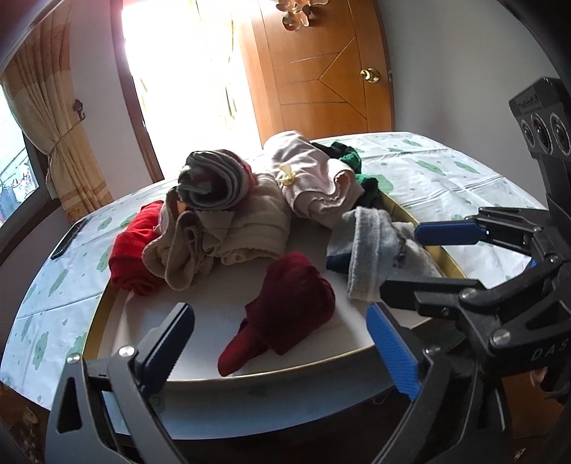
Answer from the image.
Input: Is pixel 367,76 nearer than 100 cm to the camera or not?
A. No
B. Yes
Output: B
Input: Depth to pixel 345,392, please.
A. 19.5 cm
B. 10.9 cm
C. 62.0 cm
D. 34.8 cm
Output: B
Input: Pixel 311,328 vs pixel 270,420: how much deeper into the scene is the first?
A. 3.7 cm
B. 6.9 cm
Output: A
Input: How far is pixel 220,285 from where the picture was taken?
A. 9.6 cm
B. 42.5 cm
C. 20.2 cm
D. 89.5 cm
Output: C
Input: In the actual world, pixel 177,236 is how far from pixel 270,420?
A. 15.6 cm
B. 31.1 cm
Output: A
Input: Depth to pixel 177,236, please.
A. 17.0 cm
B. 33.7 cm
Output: A
